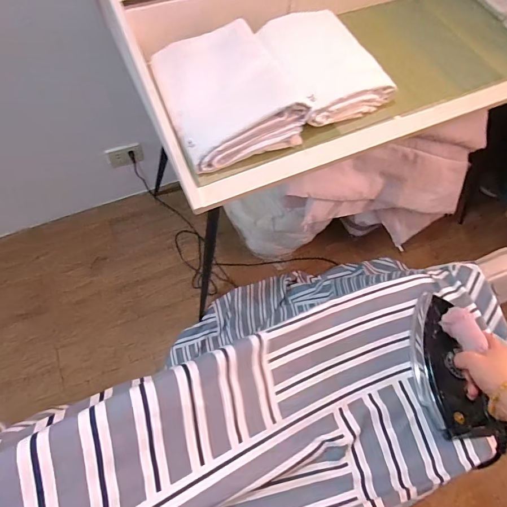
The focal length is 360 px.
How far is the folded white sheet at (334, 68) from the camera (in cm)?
73.4
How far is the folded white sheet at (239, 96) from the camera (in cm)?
69.1
